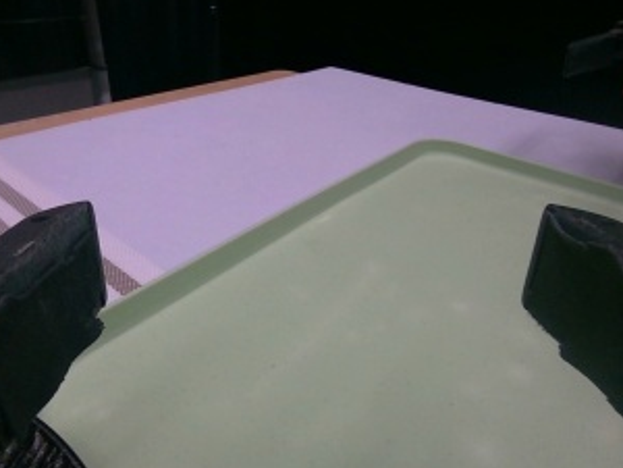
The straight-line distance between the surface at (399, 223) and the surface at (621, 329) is 22.6 centimeters.
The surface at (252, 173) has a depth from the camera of 34.7 centimeters.
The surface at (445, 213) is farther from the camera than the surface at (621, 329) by 24.2 centimeters.
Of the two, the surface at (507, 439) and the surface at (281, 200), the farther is the surface at (281, 200).
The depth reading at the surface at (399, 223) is 29.4 centimeters.
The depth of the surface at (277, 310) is 21.0 centimeters.
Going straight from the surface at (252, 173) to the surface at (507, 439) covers 24.8 centimeters.
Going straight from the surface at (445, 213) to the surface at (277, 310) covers 15.5 centimeters.
